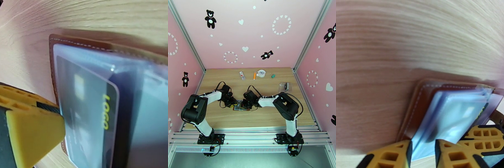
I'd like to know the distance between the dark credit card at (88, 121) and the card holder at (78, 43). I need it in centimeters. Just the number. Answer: 4.4
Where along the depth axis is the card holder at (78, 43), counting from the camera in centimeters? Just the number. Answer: 9.7
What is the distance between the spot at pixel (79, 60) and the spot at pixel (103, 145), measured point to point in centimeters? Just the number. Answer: 4.4
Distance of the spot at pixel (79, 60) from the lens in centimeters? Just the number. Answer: 8.5
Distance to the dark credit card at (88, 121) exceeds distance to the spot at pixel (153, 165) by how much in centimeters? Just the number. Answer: 2.3
